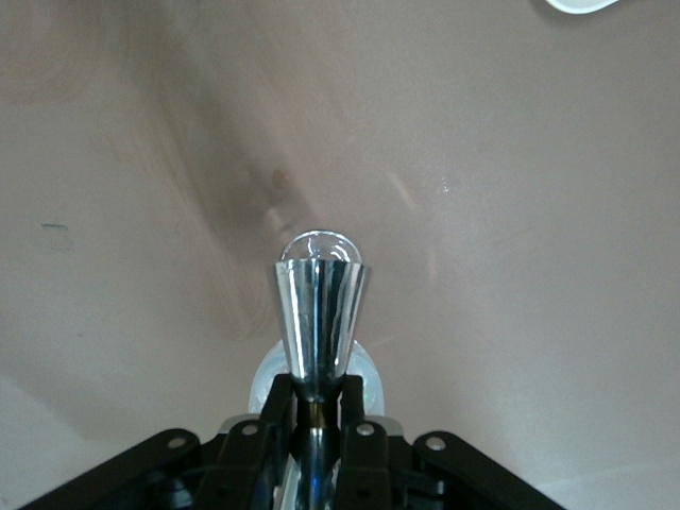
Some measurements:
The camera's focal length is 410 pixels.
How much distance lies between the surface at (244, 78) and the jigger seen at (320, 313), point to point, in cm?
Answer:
19.8 centimetres
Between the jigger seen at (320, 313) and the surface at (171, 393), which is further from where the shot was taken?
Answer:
The surface at (171, 393)
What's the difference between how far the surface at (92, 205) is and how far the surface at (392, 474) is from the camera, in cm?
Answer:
21.4 centimetres
